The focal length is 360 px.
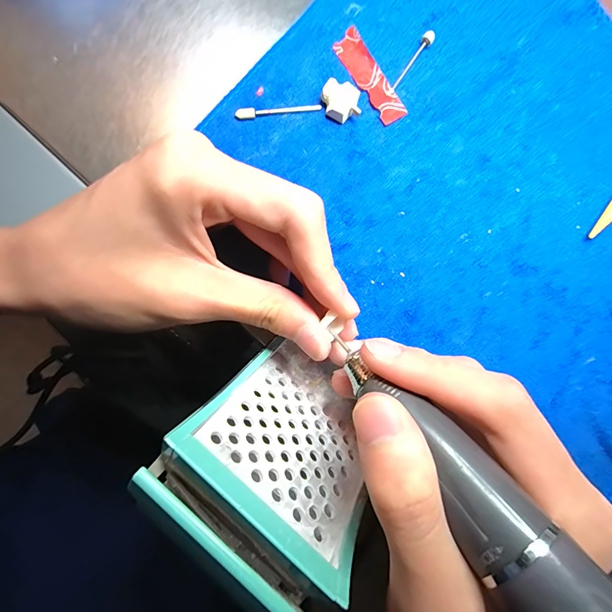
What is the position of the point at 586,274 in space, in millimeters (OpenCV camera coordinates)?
(152, -17, 195)

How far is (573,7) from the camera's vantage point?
214 mm

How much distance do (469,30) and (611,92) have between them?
9.2 centimetres

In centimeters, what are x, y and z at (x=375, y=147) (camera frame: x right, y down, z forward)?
(3.9, -9.0, 20.2)

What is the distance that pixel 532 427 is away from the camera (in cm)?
10.8

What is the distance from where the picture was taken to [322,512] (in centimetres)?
13.5

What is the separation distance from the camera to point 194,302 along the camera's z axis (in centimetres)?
13.8

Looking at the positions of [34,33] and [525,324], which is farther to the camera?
[34,33]

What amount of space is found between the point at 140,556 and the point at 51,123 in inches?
12.24

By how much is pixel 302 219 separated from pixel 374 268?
3.06 inches

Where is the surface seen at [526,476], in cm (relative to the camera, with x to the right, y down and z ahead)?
(6.6, 5.1, 10.7)

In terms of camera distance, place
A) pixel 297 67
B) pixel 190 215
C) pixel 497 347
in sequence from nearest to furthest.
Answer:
pixel 190 215, pixel 497 347, pixel 297 67

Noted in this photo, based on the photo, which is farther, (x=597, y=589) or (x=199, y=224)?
(x=199, y=224)

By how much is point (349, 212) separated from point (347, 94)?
0.207ft

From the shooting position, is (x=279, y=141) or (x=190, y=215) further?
(x=279, y=141)

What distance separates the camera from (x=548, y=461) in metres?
0.107

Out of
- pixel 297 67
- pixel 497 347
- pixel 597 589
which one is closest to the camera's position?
pixel 597 589

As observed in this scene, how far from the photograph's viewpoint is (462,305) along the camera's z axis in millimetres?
191

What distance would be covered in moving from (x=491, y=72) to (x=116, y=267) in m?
0.231

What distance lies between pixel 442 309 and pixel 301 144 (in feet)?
0.392

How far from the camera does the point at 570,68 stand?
0.215m

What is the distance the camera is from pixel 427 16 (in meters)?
0.217

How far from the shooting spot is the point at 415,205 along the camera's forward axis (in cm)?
19.8
